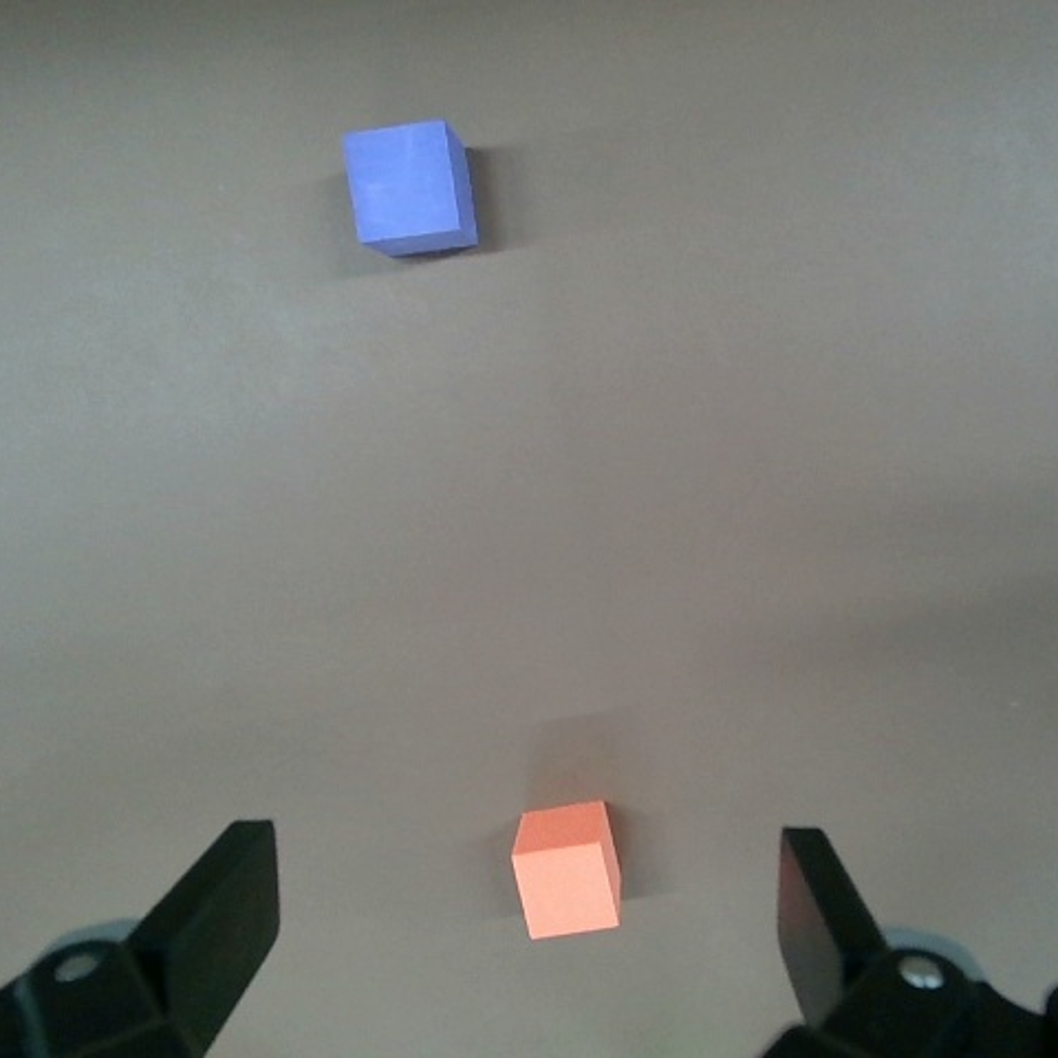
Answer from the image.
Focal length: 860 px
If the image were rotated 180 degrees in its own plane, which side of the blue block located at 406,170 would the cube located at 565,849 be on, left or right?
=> left
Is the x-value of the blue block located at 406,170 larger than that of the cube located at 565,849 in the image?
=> no
